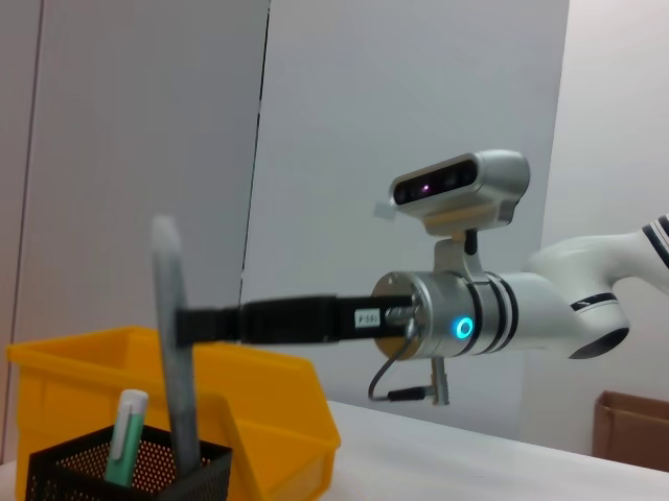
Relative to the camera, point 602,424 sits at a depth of 2.394 m.
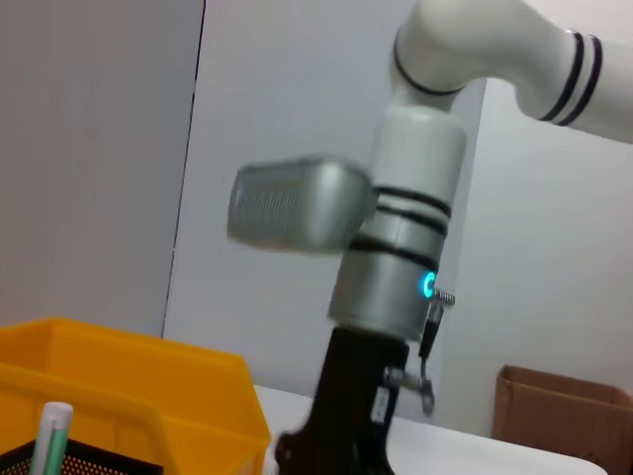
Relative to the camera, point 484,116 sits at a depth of 2.570 m.
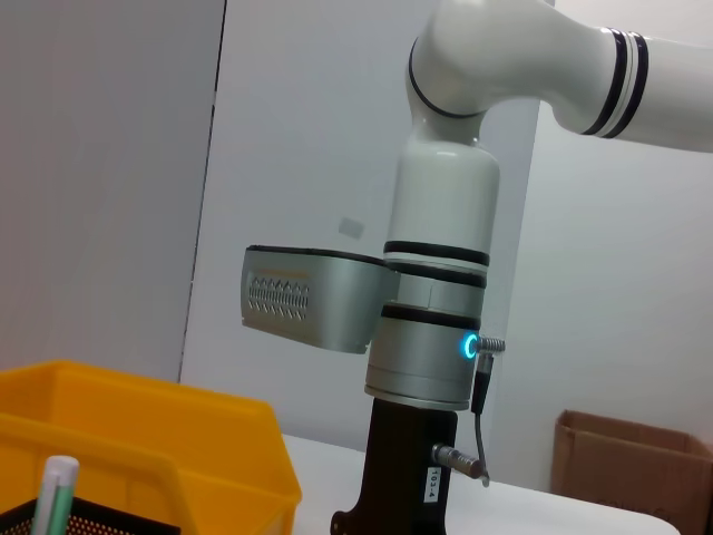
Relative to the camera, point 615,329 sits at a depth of 2.564 m.
